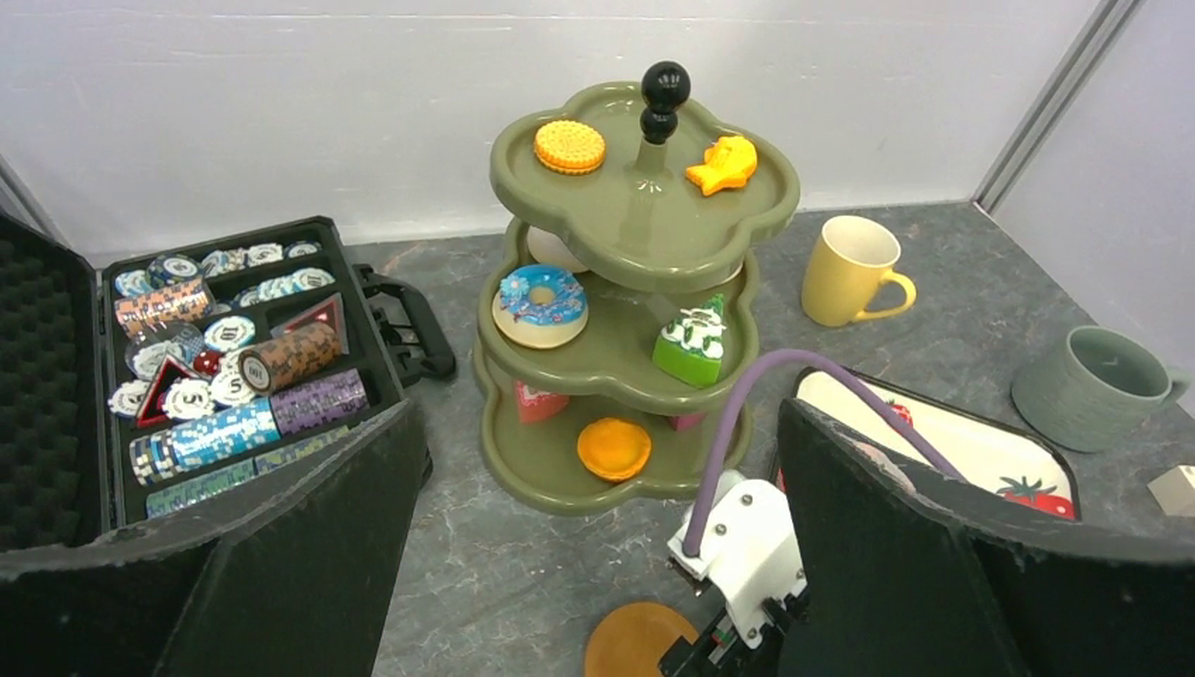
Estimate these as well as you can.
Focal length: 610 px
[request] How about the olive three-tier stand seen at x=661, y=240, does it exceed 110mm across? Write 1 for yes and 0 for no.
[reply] 1
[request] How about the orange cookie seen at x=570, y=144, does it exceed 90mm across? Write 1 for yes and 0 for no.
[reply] 0
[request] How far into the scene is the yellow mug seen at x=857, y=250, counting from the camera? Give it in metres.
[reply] 0.647m
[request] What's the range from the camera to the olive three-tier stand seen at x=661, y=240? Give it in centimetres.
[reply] 36.4cm
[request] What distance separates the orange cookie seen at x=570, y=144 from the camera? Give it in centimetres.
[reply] 40.3cm
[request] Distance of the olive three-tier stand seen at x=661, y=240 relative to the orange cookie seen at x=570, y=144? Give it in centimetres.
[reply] 9.8cm
